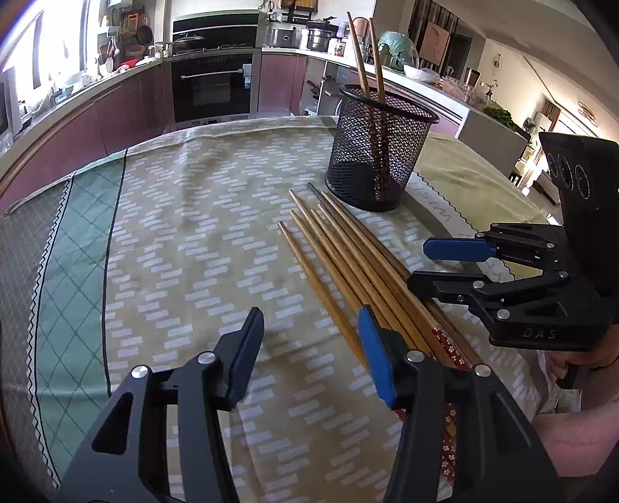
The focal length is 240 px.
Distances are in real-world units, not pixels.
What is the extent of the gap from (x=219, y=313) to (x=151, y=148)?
0.726 feet

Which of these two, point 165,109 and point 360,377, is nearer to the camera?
point 360,377

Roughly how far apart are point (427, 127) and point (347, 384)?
0.187 metres

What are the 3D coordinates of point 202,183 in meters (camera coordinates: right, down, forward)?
(-0.102, -0.063, 0.201)

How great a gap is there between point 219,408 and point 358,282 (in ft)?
0.370

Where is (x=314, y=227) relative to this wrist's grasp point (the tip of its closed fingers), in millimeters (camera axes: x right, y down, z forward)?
(3, -52, 51)

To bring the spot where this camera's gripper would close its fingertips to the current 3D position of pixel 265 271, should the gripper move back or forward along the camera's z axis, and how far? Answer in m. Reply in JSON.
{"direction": "forward", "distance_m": 0.021}

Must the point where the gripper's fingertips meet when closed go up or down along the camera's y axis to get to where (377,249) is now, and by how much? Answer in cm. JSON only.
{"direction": "up", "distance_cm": 3.6}

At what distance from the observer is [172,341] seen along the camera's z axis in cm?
11.0

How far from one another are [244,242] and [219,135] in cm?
16.9

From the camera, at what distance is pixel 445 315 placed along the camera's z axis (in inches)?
5.64

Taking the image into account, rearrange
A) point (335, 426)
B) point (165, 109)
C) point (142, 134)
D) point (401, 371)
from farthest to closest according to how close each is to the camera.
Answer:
point (165, 109) > point (142, 134) > point (335, 426) > point (401, 371)

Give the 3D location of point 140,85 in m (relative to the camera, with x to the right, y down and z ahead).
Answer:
(-1.097, -1.062, 0.948)

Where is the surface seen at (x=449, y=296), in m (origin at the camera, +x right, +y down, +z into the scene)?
(0.080, 0.027, 0.119)

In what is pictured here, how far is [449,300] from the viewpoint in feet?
0.391

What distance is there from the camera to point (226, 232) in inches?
6.57

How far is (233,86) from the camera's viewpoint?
1.712 m

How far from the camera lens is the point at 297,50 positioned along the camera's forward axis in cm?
157.0

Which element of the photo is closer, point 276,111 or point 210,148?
point 210,148

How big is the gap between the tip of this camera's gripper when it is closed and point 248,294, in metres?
0.039

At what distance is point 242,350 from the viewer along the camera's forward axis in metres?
0.082

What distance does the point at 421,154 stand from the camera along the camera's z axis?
12.76 inches

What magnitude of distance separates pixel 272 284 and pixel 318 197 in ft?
0.316

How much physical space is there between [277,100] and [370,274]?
237.7 cm

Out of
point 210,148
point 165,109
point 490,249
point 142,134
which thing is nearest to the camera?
point 490,249

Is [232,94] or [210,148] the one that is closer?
[210,148]

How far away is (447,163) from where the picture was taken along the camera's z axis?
0.326m
